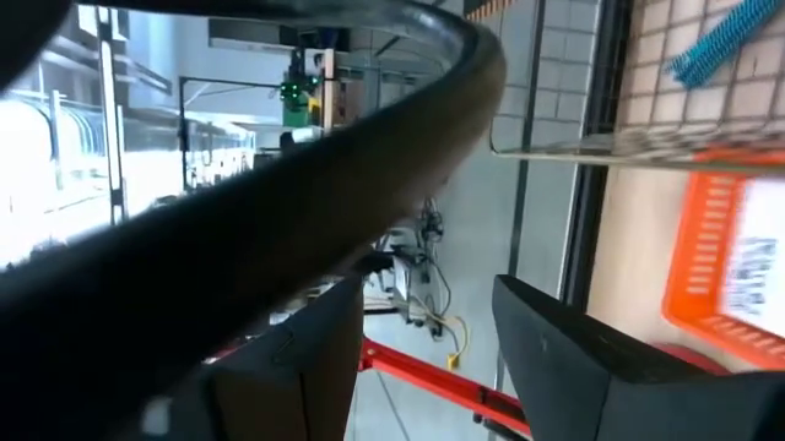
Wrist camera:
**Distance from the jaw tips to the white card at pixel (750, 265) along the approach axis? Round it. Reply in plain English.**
The gripper's remaining advance to be level with the white card at pixel (750, 265) is 13 cm.

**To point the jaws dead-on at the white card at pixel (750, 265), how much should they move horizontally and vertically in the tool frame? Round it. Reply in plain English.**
The in-plane displacement from the gripper axis to the white card at pixel (750, 265) amounts to 21 cm right and 5 cm down.

